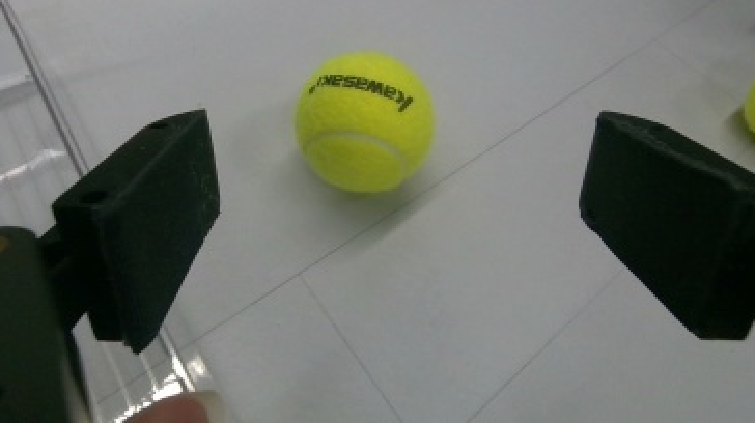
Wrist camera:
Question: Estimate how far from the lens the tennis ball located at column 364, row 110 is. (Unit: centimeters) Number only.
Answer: 18.6

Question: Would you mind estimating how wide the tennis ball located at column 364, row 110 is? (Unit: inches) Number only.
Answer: 2.4

